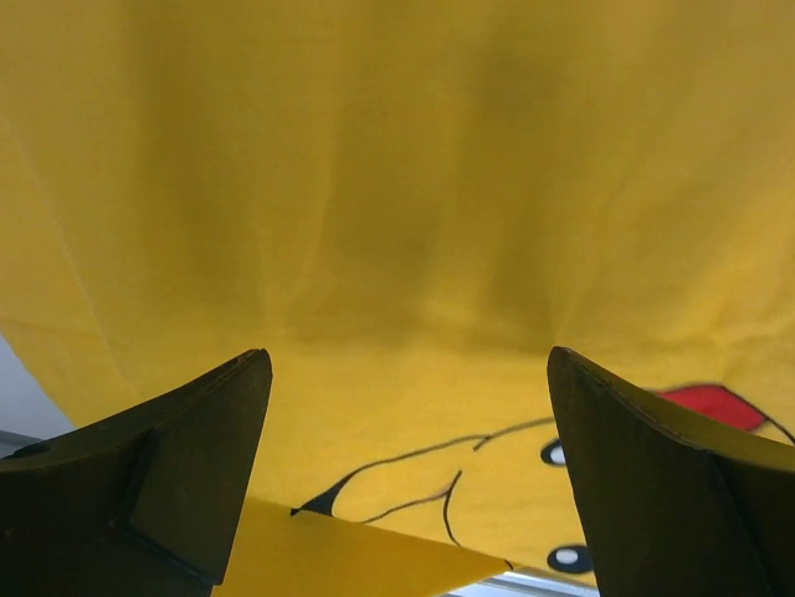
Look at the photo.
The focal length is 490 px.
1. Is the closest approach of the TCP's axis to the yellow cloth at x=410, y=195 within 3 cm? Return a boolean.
false
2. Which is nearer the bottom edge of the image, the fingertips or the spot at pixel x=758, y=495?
the spot at pixel x=758, y=495
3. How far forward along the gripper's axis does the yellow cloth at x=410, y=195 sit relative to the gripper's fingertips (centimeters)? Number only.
2.2
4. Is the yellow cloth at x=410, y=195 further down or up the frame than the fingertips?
up
